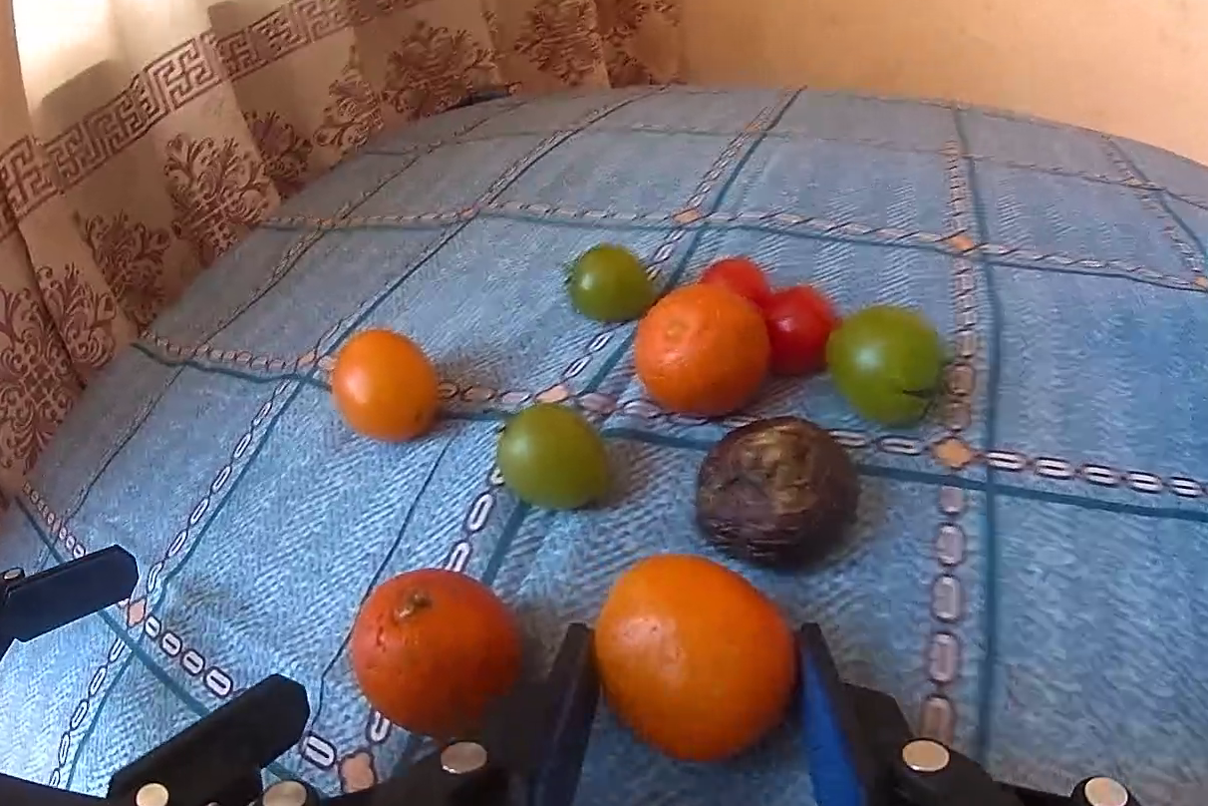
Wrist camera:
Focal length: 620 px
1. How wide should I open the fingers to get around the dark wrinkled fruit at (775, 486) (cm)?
approx. 3.8 centimeters
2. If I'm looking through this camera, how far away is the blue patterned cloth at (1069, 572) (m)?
approx. 0.133 meters
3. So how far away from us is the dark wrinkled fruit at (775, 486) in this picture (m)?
approx. 0.136 meters
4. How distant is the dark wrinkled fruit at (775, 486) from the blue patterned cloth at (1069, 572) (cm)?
approx. 8.0 centimeters
